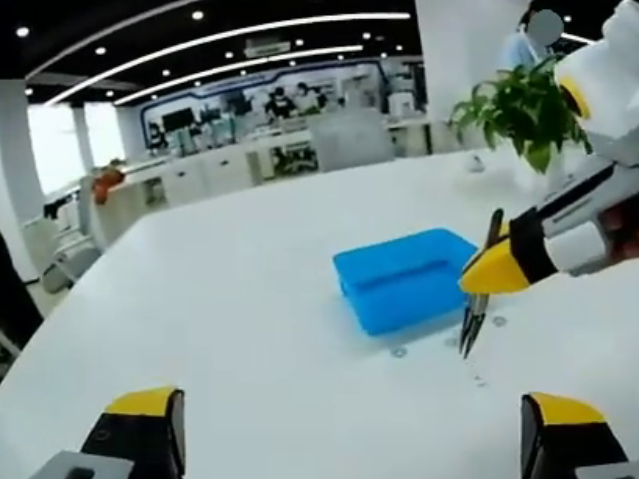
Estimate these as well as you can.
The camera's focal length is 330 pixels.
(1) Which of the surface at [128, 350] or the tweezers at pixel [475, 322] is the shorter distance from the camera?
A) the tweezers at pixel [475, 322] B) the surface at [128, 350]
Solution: A) the tweezers at pixel [475, 322]
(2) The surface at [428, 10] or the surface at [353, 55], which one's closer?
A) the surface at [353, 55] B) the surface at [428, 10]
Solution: B) the surface at [428, 10]
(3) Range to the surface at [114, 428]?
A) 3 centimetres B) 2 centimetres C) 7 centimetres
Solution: C) 7 centimetres
